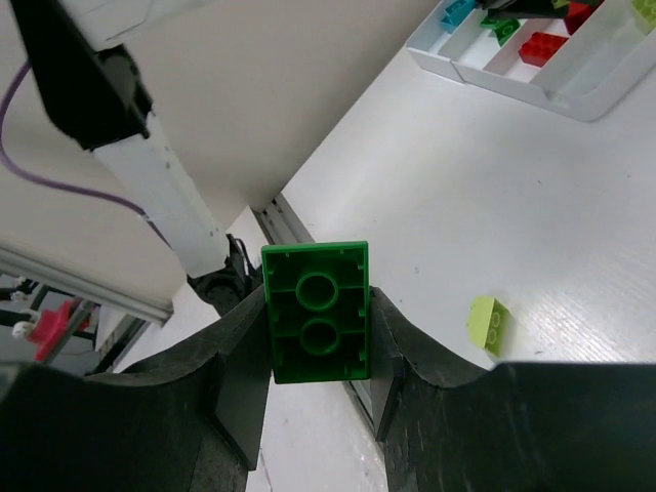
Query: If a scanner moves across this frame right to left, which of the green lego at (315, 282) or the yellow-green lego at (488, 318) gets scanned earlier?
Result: The yellow-green lego
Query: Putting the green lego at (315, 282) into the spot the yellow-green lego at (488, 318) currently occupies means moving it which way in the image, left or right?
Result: Right
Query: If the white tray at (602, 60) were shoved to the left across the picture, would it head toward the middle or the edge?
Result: The middle
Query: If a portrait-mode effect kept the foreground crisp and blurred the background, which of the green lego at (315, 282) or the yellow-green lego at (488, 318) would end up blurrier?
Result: The yellow-green lego
